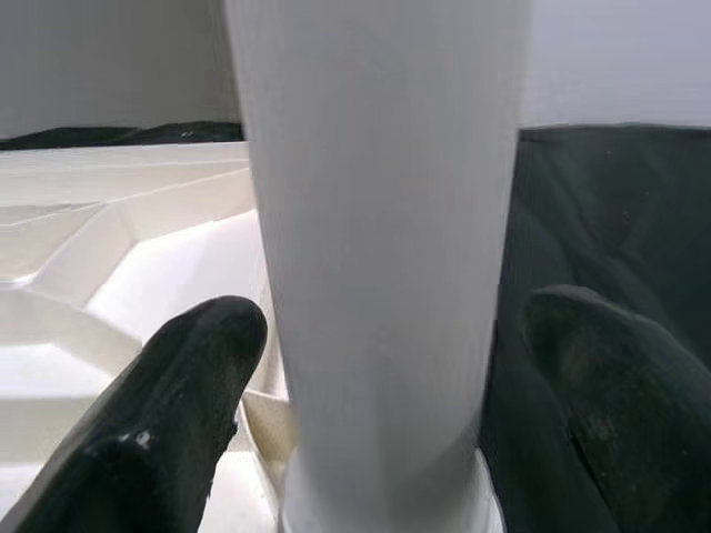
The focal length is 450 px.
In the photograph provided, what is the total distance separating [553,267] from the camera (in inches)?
10.09

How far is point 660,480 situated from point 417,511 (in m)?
0.038

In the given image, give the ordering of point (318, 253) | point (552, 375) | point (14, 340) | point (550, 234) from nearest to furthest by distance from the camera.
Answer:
point (318, 253) < point (552, 375) < point (14, 340) < point (550, 234)

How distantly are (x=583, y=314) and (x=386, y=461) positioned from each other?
0.044m

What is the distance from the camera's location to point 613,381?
0.226 feet

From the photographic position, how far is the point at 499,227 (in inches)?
2.66

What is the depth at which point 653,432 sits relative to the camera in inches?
2.42

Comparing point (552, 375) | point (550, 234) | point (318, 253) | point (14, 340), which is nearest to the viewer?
point (318, 253)

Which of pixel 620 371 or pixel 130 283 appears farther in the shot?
pixel 130 283

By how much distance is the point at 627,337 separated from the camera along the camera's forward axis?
0.231 ft

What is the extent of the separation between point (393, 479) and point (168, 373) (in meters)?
0.040

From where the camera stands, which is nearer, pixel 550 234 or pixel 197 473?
pixel 197 473

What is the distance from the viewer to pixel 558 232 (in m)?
0.294

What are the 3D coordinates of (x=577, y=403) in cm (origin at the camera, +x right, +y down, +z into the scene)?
(3.9, 2.5, 7.8)

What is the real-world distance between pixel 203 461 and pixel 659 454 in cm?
6.6

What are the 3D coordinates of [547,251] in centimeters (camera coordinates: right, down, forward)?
(11.6, -0.6, 27.2)

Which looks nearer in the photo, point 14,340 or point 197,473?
point 197,473

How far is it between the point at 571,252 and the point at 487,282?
0.764 ft

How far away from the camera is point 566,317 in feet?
0.278

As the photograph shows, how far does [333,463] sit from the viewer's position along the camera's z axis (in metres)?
0.075

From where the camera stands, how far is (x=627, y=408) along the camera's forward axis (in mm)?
66

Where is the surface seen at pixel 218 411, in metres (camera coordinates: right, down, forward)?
(-0.023, 0.025, 0.074)
